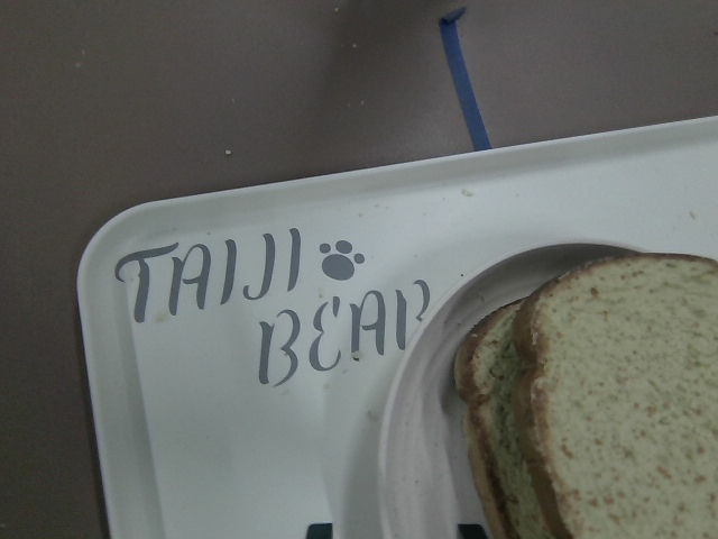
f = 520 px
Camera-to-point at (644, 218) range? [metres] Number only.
0.260
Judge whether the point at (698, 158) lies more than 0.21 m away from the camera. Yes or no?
Yes.
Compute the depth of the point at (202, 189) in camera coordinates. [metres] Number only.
0.234
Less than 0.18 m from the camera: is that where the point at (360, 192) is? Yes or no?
No.
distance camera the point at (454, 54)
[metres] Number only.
0.278
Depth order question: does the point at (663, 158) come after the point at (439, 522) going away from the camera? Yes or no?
Yes.
